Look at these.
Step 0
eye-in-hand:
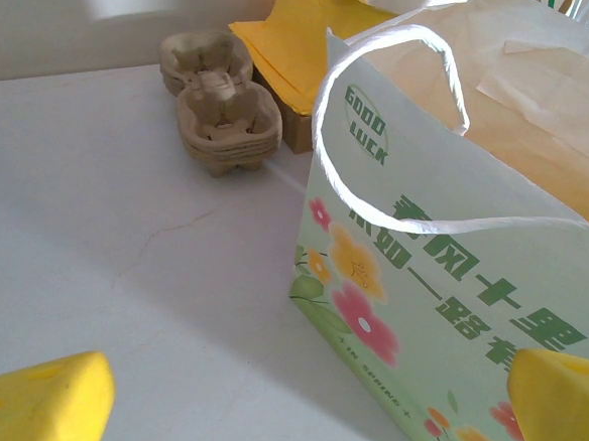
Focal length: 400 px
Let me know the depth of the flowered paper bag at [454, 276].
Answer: Maybe 16.8 cm.
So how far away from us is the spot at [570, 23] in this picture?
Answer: Approximately 19.8 cm.
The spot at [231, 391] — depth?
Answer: Maybe 31.9 cm.
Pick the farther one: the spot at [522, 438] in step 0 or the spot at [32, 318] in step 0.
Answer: the spot at [32, 318] in step 0
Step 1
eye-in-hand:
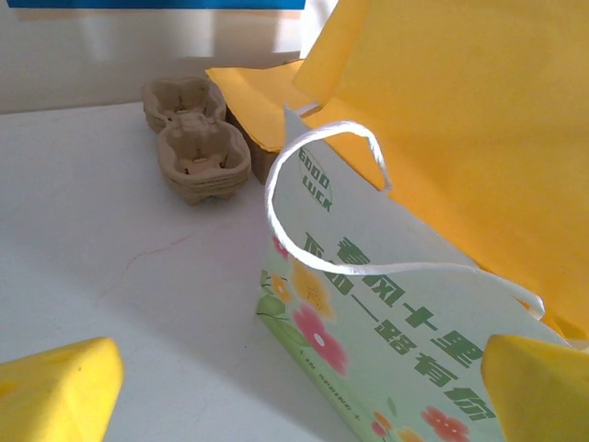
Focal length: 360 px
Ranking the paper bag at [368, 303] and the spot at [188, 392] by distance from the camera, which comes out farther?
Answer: The spot at [188, 392], I'd say.
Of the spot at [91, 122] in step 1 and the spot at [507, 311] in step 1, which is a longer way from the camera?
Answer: The spot at [91, 122] in step 1 is further.
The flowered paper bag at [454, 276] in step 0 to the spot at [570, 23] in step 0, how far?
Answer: roughly 14.7 cm
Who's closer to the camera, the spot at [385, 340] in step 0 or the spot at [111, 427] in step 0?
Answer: The closer one is the spot at [385, 340] in step 0.
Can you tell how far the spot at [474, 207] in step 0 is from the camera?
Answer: Looks like 14.1 cm.
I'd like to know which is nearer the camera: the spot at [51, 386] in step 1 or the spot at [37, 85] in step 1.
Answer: The spot at [51, 386] in step 1.
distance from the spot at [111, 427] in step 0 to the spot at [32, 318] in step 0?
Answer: Somewhere around 11.9 cm.
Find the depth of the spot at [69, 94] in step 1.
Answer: About 55.3 cm from the camera.
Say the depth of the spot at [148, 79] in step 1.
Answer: It's roughly 58.7 cm from the lens.
